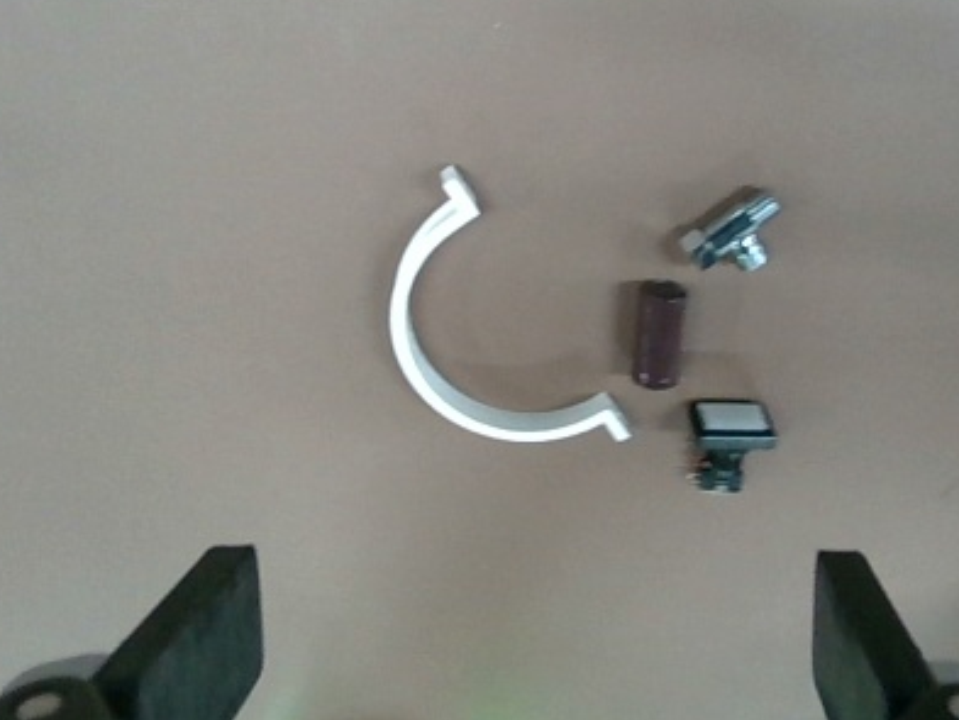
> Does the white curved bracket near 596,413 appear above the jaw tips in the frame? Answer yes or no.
Yes.
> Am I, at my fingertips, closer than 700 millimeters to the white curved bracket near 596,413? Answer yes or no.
Yes.
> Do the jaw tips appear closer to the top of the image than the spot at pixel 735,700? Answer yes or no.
Yes.
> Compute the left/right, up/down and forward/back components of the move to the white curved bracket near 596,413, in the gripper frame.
10 millimeters to the right, 77 millimeters down, 413 millimeters forward.
